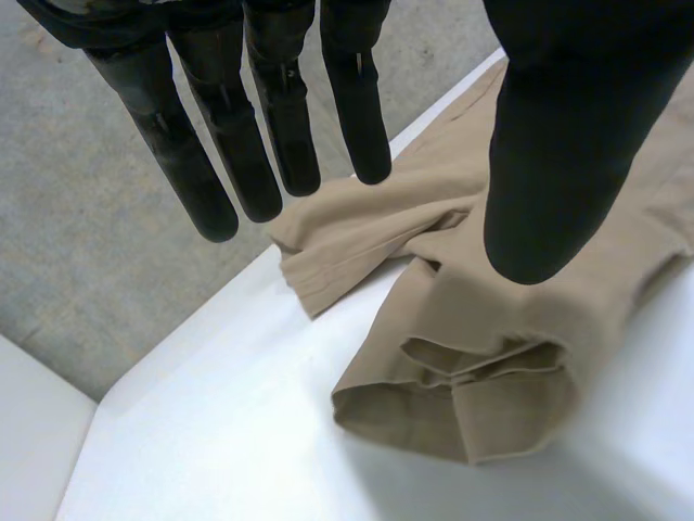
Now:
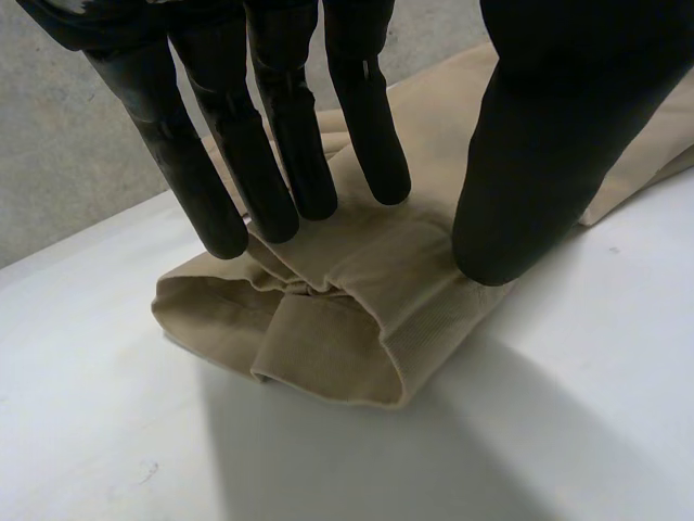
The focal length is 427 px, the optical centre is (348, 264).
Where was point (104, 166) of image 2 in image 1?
[203, 249]
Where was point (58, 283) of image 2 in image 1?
[208, 373]
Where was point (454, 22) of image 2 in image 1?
[485, 20]
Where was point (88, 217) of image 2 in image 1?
[199, 297]
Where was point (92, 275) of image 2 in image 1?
[237, 362]
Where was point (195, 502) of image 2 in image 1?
out of view
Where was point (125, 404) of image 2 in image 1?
[342, 501]
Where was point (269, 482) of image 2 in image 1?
out of view
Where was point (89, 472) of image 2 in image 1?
out of view
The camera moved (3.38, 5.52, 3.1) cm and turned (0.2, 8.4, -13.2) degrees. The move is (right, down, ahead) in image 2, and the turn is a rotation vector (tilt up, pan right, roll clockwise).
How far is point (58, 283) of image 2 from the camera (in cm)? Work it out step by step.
In image 1: (208, 373)
Lens distortion: small
Without the rotation = (208, 373) rotated by (-0.2, -8.4, 13.2) degrees = (111, 337)
Disparity in y = 337 - 283 = 54 px
Pixels from centre = 337 - 264 = 73 px
Depth = (focal length * move down - pixels from centre * move ahead) / disparity = (427 * 5.52 - 73 * 3.1) / 54 = (2357.04 - 226.3) / 54 = 2130.74 / 54 = 39.5 cm
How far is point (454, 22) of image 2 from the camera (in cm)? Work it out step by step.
In image 1: (485, 20)
Lens distortion: small
Without the rotation = (485, 20) rotated by (-0.2, -8.4, 13.2) degrees = (468, 62)
Disparity in y = 62 - 22 = 40 px
Pixels from centre = 62 - 264 = -202 px
Depth = (focal length * move down - pixels from centre * move ahead) / disparity = (427 * 5.52 - (-202) * 3.1) / 40 = (2357.04 - (-626.2)) / 40 = 2983.24 / 40 = 74.6 cm
